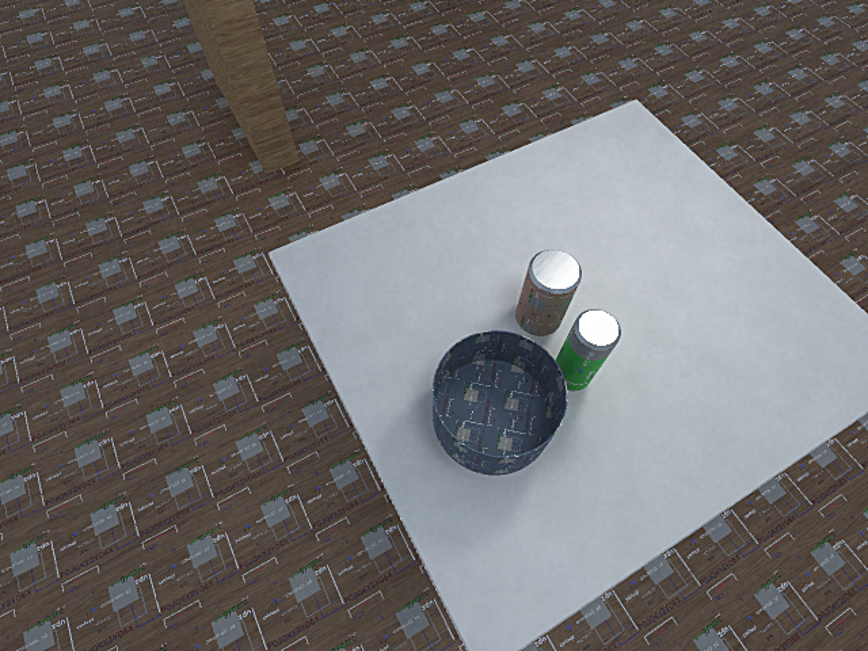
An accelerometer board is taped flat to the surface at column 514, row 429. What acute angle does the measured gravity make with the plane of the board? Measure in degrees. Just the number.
90
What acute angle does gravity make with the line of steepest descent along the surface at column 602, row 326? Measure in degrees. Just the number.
90
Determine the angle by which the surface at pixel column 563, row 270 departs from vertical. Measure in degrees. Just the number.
90
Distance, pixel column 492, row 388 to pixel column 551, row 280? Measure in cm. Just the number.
16.3
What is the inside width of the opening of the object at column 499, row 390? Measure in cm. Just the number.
15.3
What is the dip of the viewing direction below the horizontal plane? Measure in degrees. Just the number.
62
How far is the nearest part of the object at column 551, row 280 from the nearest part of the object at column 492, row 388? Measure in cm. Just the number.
5.3
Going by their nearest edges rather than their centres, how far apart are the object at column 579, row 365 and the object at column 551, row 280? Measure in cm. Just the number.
3.6
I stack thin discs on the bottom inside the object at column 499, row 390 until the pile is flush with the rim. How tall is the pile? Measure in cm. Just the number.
8.2
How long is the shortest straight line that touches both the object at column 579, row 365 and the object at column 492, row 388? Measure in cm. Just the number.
2.0
